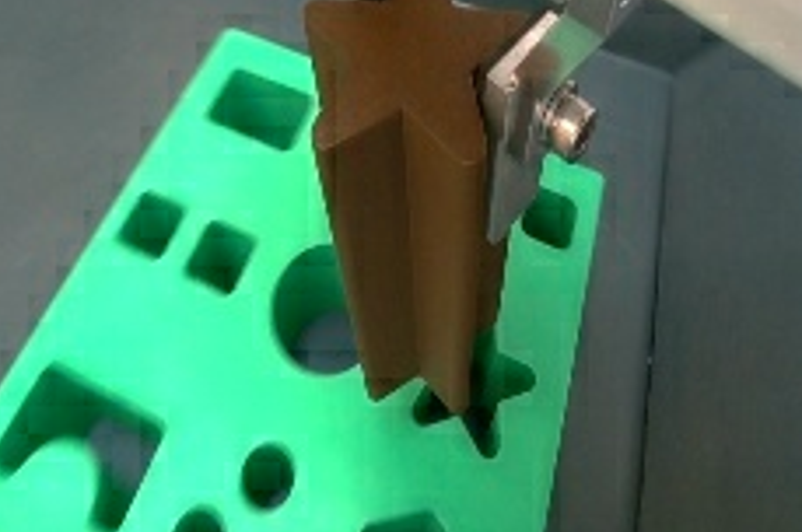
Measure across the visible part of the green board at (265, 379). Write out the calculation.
Real span ≈ 22.7 cm
Edge pixels: (58, 296), (549, 493)
Span in pixels = √((549 − 58)² + (493 − 296)²) = 529 px
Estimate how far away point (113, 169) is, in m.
0.341
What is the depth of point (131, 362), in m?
0.236
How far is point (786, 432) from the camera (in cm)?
22.9
